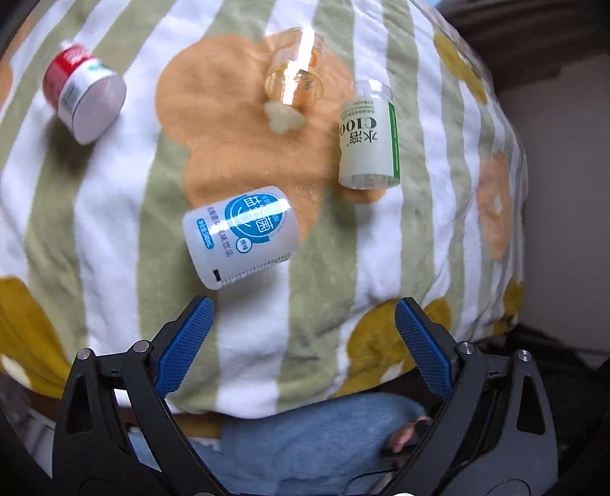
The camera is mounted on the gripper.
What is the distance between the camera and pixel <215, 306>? The depth is 18.6 centimetres.
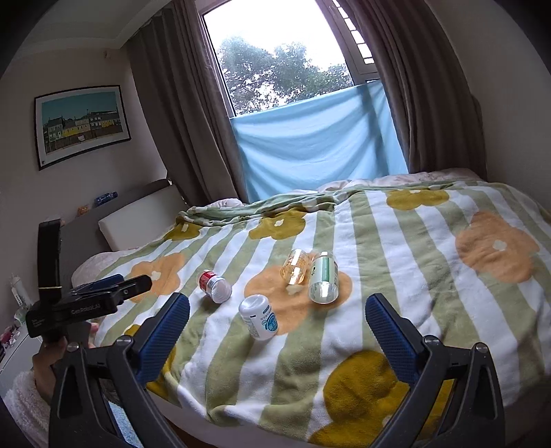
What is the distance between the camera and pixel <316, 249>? The depth is 64.2 centimetres.
